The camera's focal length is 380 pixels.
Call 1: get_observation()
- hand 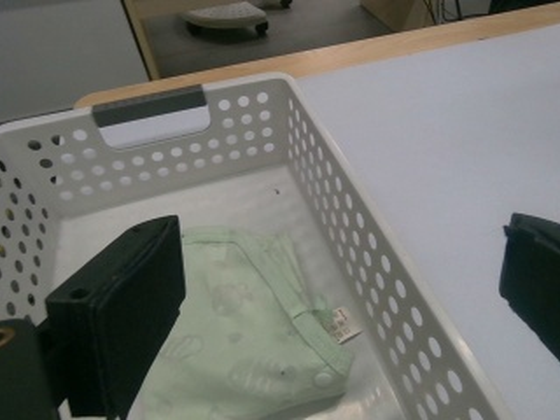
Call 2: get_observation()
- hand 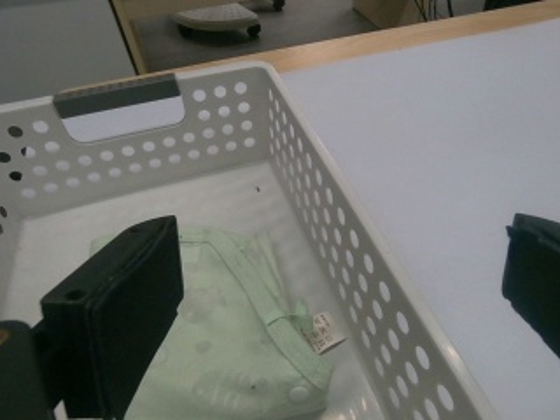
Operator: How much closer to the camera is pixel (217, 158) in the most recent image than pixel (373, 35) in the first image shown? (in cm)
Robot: 146.6cm
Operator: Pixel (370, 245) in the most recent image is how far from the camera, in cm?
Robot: Roughly 16.2cm
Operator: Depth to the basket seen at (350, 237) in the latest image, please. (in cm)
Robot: Roughly 18.2cm
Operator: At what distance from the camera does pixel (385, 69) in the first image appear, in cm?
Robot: Roughly 43.8cm
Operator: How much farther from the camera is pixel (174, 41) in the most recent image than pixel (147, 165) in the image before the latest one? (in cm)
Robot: 151.3cm
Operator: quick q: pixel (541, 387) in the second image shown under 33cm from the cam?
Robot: Yes
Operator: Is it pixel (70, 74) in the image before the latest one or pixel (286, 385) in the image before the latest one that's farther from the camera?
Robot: Pixel (70, 74) in the image before the latest one
